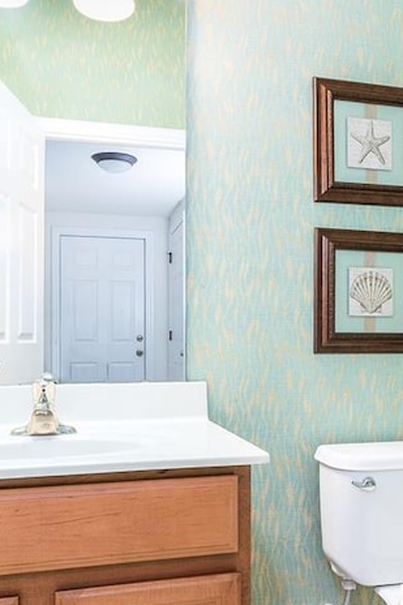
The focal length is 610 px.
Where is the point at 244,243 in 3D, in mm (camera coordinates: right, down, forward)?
(123, -160, 1710)

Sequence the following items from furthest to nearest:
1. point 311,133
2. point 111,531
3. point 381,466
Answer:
point 311,133
point 381,466
point 111,531

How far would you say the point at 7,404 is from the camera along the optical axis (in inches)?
60.5

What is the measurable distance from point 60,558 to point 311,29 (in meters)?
1.55

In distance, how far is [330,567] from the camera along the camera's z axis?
1.66 m

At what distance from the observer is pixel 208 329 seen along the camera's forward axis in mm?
1671

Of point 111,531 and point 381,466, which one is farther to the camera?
point 381,466

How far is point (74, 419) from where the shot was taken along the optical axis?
62.0 inches

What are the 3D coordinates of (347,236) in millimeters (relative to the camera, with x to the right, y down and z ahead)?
(427, -187, 1756)

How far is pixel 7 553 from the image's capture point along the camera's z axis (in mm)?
1017

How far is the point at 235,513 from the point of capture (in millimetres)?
1114

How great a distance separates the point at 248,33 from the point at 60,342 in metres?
1.00

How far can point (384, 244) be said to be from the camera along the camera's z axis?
177cm

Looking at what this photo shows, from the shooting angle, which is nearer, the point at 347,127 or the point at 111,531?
the point at 111,531

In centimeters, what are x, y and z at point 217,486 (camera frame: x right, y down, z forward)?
(3, 35, 110)

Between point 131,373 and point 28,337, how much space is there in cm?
27

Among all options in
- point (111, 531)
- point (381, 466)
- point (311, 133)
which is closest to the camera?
point (111, 531)

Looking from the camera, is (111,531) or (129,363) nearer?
(111,531)

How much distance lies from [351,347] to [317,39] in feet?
2.93

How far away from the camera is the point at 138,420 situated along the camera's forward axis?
160 cm

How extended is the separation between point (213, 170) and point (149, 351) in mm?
529

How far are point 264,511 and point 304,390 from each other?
1.18ft

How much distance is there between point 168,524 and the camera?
1.07 meters
